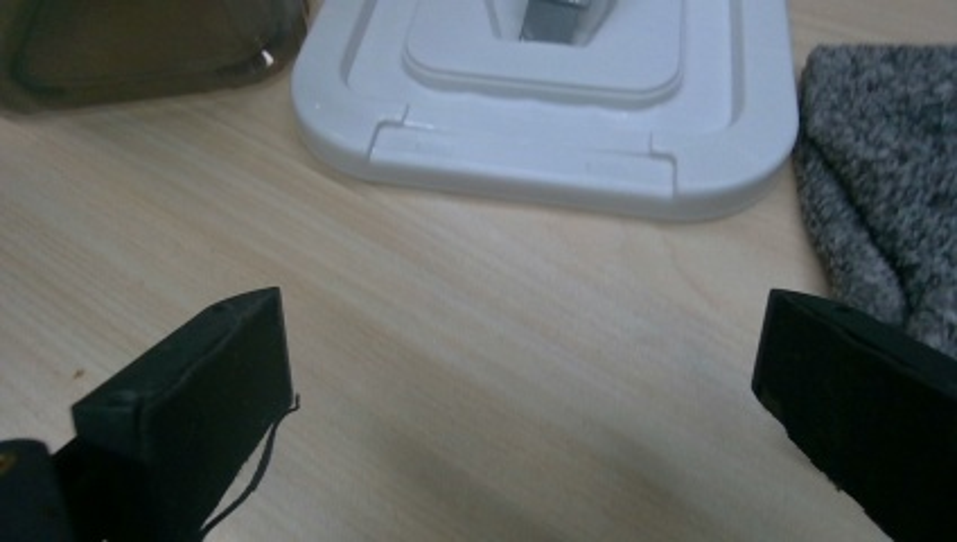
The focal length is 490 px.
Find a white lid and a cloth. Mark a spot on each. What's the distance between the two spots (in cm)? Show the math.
White lid: pixel (542, 102), depth ≈ 16.9 cm
Cloth: pixel (881, 204), depth ≈ 13.1 cm
Gap across the image ≈ 9.5 cm
Depth gap = 16.9 − 13.1 = 3.8 cm
Distance = √(gap across the image² + depth gap²) = √(9.5² + 3.8²) = 10.2 cm
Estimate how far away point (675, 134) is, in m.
0.150
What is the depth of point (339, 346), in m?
0.136
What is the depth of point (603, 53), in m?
0.170
